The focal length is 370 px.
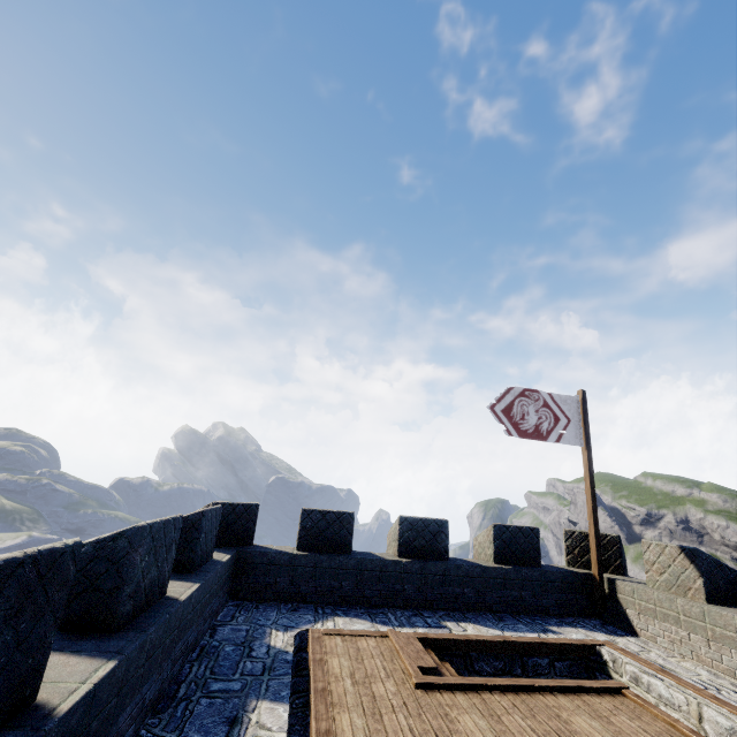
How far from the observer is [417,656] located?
5.94m

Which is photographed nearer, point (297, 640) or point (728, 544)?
point (297, 640)

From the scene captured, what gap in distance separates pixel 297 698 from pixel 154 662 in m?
3.94

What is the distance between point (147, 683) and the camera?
12.4 feet

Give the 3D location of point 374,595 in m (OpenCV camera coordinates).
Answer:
(0.15, 5.30, 8.59)

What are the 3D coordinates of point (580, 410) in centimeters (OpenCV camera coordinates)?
(600, 119, 1040)

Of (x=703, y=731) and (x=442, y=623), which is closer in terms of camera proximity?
(x=703, y=731)

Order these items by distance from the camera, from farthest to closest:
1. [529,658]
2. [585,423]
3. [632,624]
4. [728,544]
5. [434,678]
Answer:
[728,544], [585,423], [632,624], [529,658], [434,678]

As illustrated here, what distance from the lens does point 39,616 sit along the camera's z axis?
2.37 metres

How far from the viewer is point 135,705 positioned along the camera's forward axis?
3.53 metres

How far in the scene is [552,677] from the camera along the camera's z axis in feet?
24.2

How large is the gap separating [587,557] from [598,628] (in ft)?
5.94

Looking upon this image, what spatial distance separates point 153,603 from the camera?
173 inches

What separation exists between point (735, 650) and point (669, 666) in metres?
1.07

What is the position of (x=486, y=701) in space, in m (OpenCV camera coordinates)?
(1.58, 4.47, 4.95)

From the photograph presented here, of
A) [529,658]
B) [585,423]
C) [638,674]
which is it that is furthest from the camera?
[585,423]

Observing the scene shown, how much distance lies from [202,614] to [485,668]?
550 centimetres

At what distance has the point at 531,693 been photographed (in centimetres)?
525

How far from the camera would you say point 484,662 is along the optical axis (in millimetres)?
7246

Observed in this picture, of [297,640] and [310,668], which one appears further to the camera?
[297,640]

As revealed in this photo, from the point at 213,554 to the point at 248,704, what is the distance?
12.0 ft

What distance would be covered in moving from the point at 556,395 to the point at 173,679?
1016 centimetres

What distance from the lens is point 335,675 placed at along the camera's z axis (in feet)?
17.3
